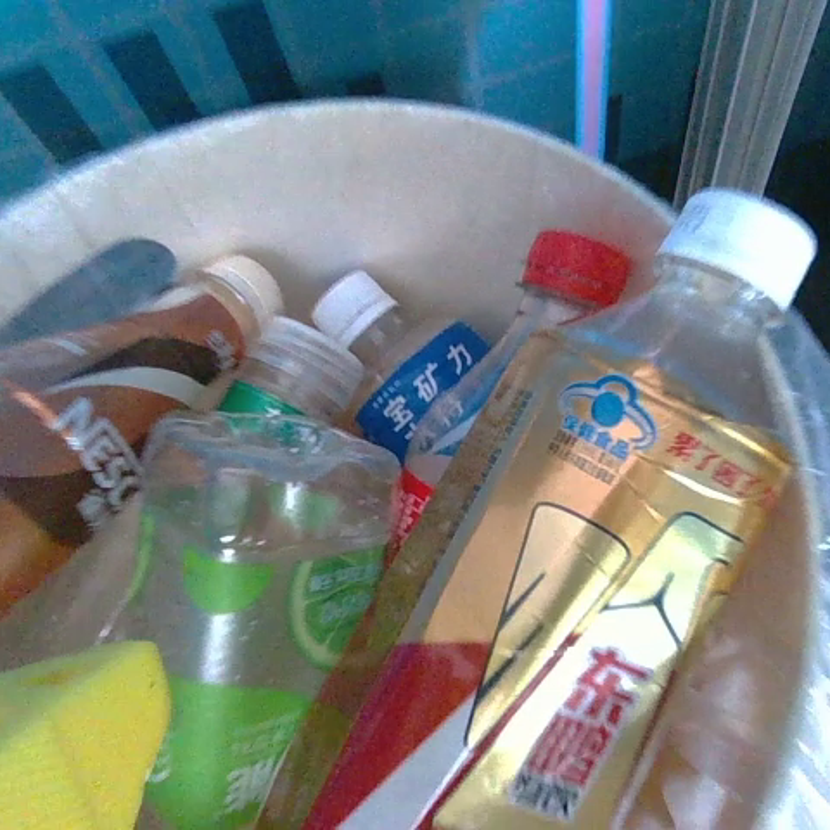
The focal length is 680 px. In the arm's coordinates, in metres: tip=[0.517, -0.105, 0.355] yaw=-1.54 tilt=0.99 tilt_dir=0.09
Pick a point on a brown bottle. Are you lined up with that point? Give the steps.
Brown bottle: at (44, 424)
Spot straight below the gripper: (517, 708)
Offset right in the picture ≈ -0.120 m
Offset up in the picture ≈ 0.069 m
Picture right, in the arm's axes = (cos(yaw), sin(yaw)) = (cos(-1.54), sin(-1.54)) = (0.031, -1.000)
Picture up, in the arm's axes = (-sin(yaw), cos(yaw)) = (1.000, 0.031)
Move = offset right × picture right + offset up × picture up = -0.120 × (0.031, -1.000) + 0.069 × (1.000, 0.031) = (0.065, 0.122) m
Goal = tip + move = (0.517, -0.105) + (0.065, 0.122) = (0.582, 0.017) m
Length of the move = √(0.065² + 0.122²) = 0.138 m
Lined up (within 0.02 m)? 0.138 ≥ 0.02, so no
